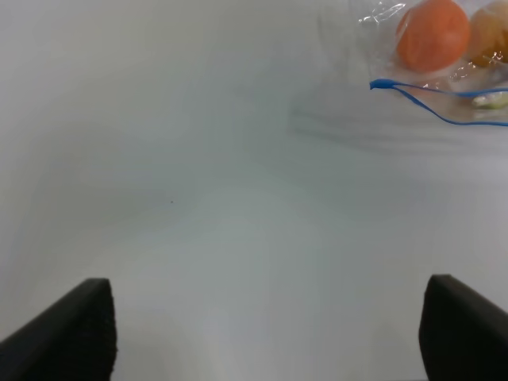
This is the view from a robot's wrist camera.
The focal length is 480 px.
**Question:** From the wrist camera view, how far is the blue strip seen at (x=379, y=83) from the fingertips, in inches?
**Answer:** 14.4

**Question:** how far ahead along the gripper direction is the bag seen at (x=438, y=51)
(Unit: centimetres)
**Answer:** 33.9

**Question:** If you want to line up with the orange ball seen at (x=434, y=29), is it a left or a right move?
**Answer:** right

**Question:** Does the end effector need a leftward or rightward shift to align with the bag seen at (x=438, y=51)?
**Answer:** right

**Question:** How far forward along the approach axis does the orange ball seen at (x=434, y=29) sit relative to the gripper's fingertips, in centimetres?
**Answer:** 33.9

